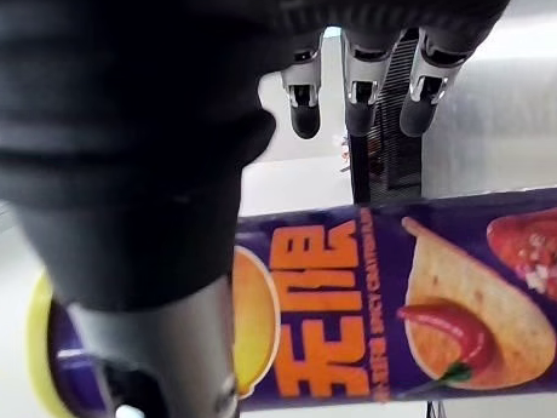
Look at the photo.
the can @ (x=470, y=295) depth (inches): 3.4
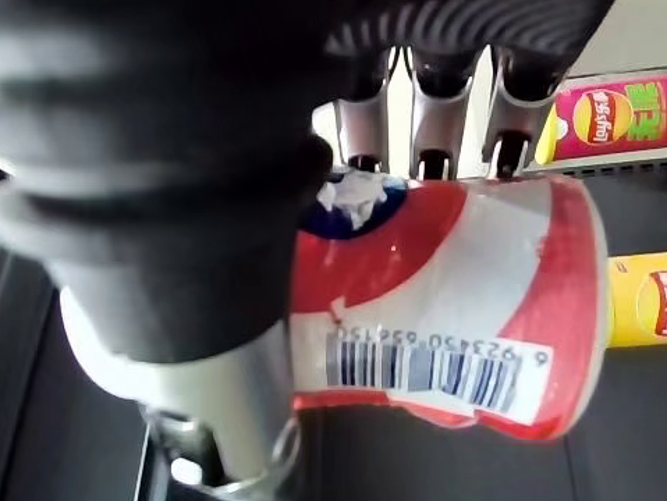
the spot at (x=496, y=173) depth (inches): 5.4
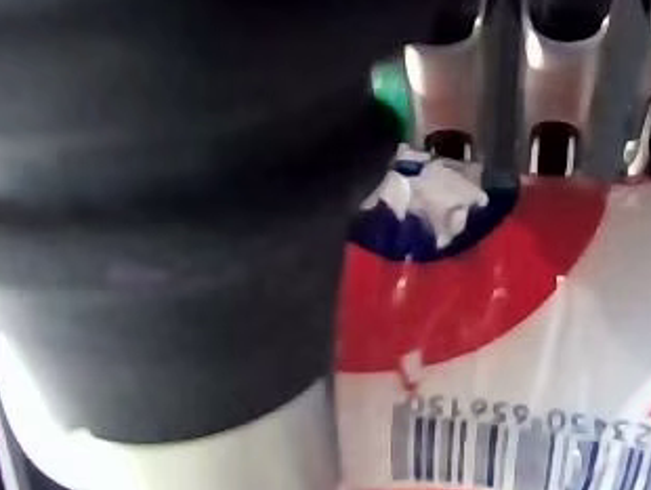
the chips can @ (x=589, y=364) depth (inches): 3.3
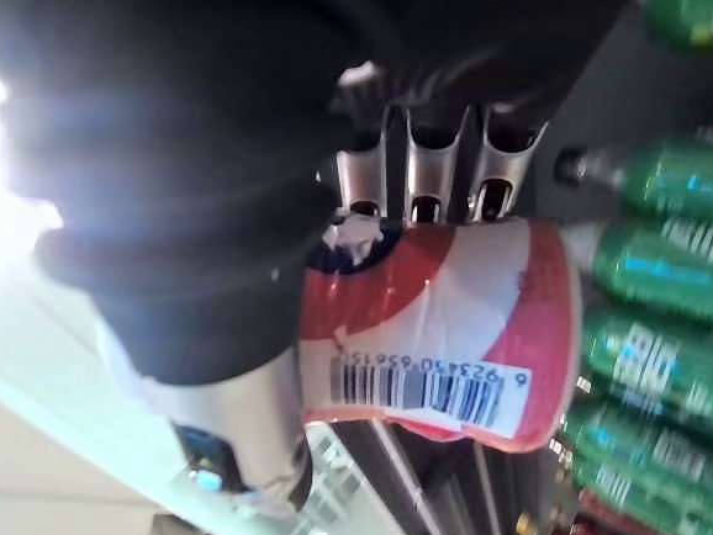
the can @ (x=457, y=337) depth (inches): 3.5
